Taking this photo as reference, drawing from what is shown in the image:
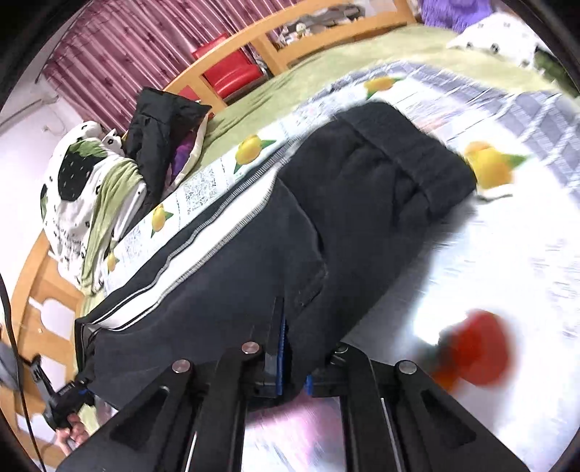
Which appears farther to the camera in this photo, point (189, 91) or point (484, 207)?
point (189, 91)

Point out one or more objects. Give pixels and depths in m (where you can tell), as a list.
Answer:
- waistband (410,145): 0.142 m
- fruit-print sheet (508,254)

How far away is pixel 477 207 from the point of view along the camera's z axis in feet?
0.439

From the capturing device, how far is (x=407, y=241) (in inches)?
5.01

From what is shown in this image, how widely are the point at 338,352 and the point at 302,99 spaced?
1.660 ft

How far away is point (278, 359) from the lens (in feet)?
0.253

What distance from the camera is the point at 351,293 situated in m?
0.118

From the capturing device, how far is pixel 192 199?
37.5cm

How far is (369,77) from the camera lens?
11.14 inches

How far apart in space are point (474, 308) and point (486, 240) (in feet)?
0.172

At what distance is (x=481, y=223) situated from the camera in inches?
5.02

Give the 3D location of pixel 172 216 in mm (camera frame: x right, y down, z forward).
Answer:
(-244, -61, 394)

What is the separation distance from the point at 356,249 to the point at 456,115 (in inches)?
8.47

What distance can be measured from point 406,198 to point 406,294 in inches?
2.57

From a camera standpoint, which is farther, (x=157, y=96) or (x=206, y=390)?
(x=157, y=96)

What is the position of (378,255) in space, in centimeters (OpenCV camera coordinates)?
(5.0, 0.5, 12.7)

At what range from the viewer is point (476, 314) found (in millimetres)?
104
